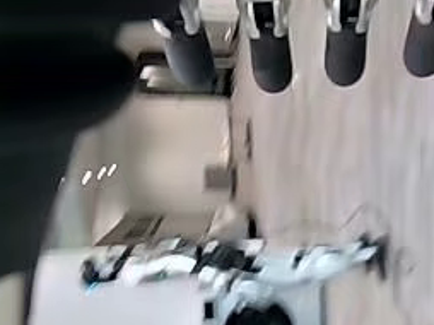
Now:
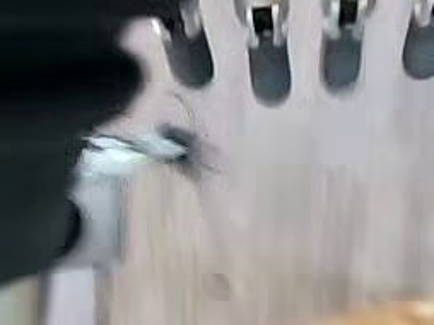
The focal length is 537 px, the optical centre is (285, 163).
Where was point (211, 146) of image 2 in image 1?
[402, 247]
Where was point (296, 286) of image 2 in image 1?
out of view
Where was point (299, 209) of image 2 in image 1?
out of view
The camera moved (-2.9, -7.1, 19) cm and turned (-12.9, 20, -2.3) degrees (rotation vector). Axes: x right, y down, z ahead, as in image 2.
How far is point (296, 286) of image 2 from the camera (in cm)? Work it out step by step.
Same point in image 1: out of view, so can't triangulate
Depth ≈ 110.6 cm
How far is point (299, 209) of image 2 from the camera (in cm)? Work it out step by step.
Same point in image 1: out of view, so can't triangulate
Depth ≈ 107.3 cm
